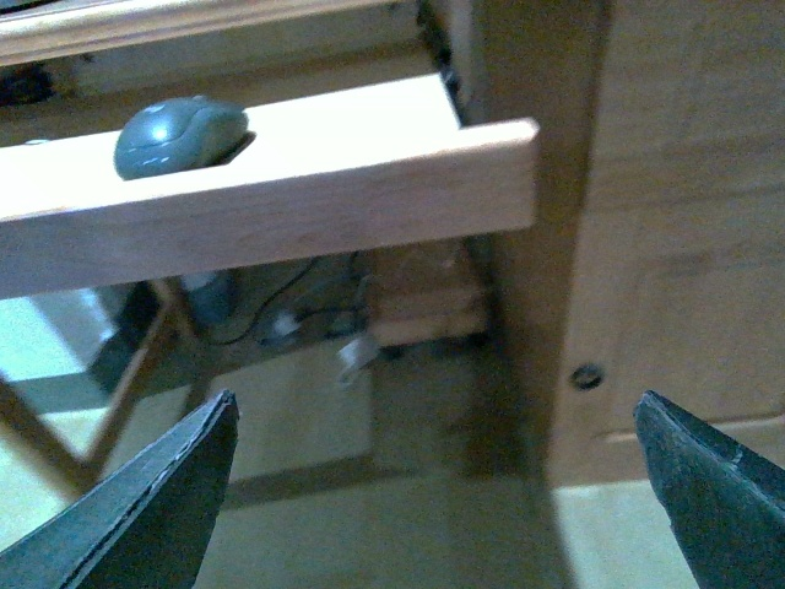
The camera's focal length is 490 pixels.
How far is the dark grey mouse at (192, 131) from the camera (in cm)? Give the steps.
Actual size ≈ 7.6 cm
Opposite edges: (116, 146), (247, 121)
Size in the image = sqrt((247 - 116)^2 + (146 - 121)^2) = 133 px
Depth = focal length * actual size / size in the image = 490 * 7.6 / 133 = 28.0 cm
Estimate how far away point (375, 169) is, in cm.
21.7
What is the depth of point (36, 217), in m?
0.23
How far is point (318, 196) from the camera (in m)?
0.23
